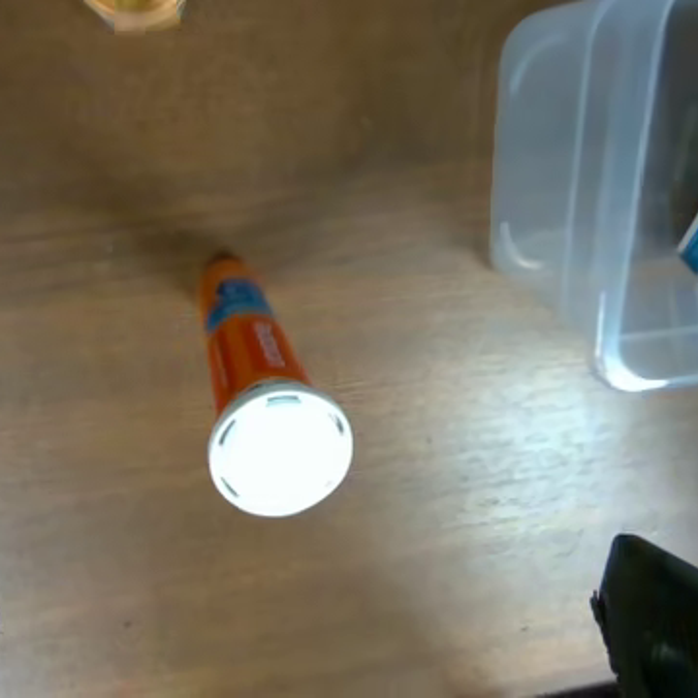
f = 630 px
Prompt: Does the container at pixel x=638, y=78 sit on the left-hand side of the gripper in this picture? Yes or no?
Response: no

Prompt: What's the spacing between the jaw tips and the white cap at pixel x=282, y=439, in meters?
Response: roughly 0.052 m

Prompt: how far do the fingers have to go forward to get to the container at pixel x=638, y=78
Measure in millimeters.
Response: roughly 123 mm

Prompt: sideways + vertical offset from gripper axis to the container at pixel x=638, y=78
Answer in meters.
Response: right: 0.096 m, then up: 0.064 m

